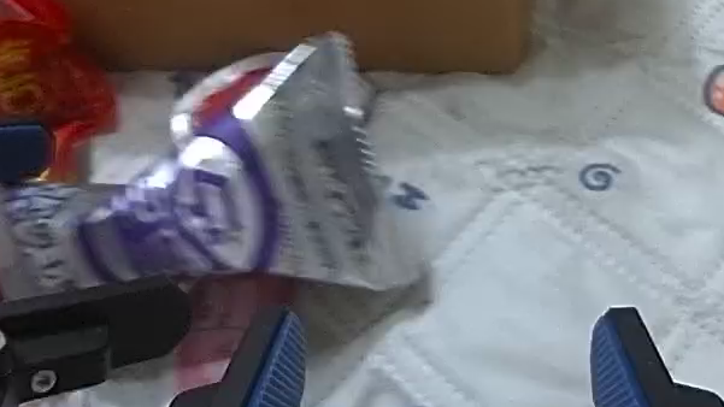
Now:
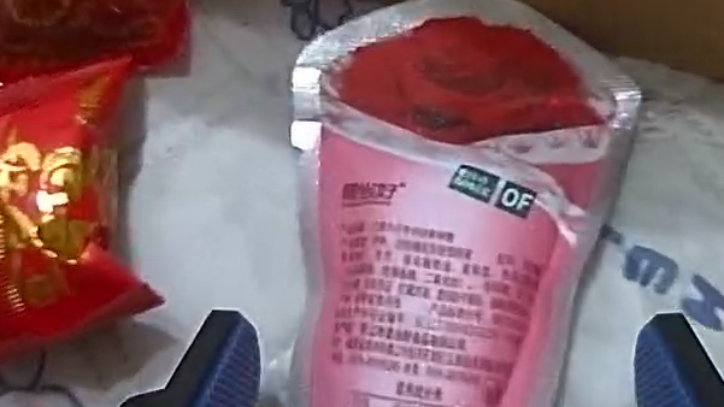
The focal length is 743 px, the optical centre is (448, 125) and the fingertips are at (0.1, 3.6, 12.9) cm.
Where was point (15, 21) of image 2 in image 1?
[9, 112]
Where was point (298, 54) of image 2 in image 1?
[175, 107]
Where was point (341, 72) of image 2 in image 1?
[199, 113]
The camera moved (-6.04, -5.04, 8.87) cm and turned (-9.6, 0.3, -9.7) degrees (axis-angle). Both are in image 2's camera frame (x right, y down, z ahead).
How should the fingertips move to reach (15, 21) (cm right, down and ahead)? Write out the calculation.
Match in image 1: (9, 112)
Lens distortion: significant, but it mostly cancels in the depth
With the camera's turn undone = (9, 112) rotated by (9.6, -0.3, 9.7) degrees = (12, -91)
Shift in y = -91 - 21 = -112 px
Pixels from centre = -91 - 125 = -216 px
Depth = (focal length × move down - pixels from centre × move ahead) / shift = (743 × (-5.04) - (-216) × 8.87) / (-112) = (-3744.72 - (-1915.92)) / (-112) = -1828.8 / (-112) = 16.3 cm
Right of the camera ≈ -10.9 cm
Down from the camera ≈ -2.6 cm
Offset = (right, down, depth) - fingertips = (-10.9, -2.6, 16.3) - (0.1, 3.6, 12.9) = (-11.0, -6.2, 3.4) cm
Would closing now pinch that exact spot? no
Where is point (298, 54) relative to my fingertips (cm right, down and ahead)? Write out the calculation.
Match in image 1: (175, 107)
Lens distortion: small
With the camera's turn undone = (175, 107) rotated by (9.6, -0.3, 9.7) degrees = (182, -67)
Shift in y = -67 - 54 = -121 px
Pixels from centre = -67 - 125 = -192 px
Depth = (focal length × move down - pixels from centre × move ahead) / shift = (743 × (-5.04) - (-192) × 8.87) / (-121) = (-3744.72 - (-1703.04)) / (-121) = -2041.68 / (-121) = 16.9 cm
Right of the camera = (x - centre x) × depth / focal length = (298 - 448) × 16.9 / 743 = -3.4 cm
Down from the camera = (y - centre y) × depth / focal length = (54 - 125) × 16.9 / 743 = -1.6 cm
Offset = (right, down, depth) - fingertips = (-3.4, -1.6, 16.9) - (0.1, 3.6, 12.9) = (-3.5, -5.2, 4.0) cm
Would closing now pinch that exact spot? no
